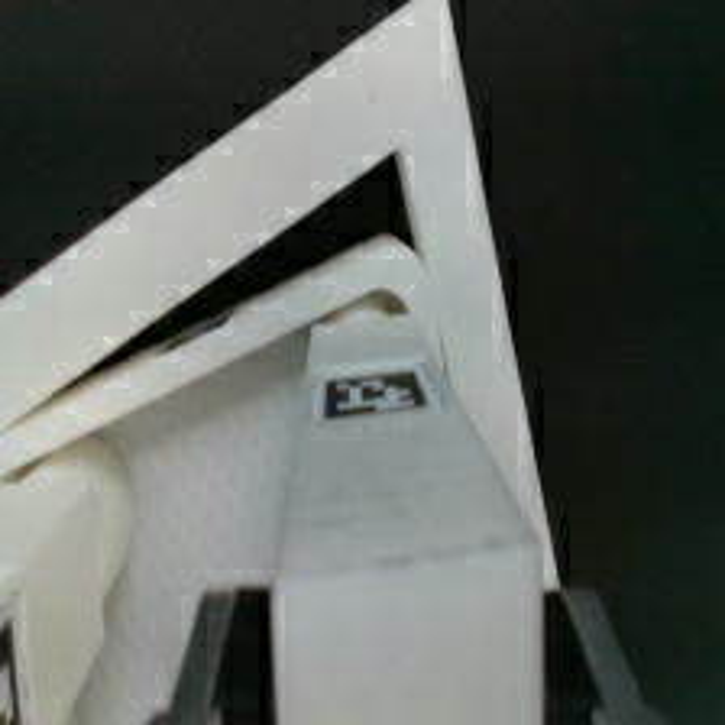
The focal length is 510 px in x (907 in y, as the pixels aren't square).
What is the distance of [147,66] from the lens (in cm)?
17.1

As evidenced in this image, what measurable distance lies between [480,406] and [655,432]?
0.08m

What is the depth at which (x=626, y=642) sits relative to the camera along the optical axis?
205mm

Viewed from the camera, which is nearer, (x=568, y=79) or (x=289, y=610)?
(x=289, y=610)

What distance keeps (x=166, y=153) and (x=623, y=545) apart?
188 millimetres

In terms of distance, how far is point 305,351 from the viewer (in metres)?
0.18

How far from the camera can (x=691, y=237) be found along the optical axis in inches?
7.34

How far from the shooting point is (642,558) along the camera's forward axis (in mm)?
201

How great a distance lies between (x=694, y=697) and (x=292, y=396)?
0.584ft

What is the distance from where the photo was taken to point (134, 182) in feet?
0.57

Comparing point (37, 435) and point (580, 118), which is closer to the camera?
point (37, 435)

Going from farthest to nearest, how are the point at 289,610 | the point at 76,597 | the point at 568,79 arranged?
the point at 568,79
the point at 76,597
the point at 289,610

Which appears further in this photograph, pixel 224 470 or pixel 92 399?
pixel 224 470

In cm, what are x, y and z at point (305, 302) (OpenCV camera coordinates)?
(-1.9, -1.0, 16.1)

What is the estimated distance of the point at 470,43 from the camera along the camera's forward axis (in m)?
0.17

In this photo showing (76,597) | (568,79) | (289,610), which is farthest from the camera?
(568,79)

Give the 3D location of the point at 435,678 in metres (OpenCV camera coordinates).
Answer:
(0.009, 0.025, 0.071)

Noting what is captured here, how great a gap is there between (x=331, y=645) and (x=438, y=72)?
112 millimetres

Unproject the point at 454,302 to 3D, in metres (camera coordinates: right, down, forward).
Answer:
(0.027, -0.009, 0.156)

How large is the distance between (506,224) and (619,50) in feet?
0.17

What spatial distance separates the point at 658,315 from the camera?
0.622ft

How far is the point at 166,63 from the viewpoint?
0.17m

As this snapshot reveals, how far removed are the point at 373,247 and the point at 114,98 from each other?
91mm
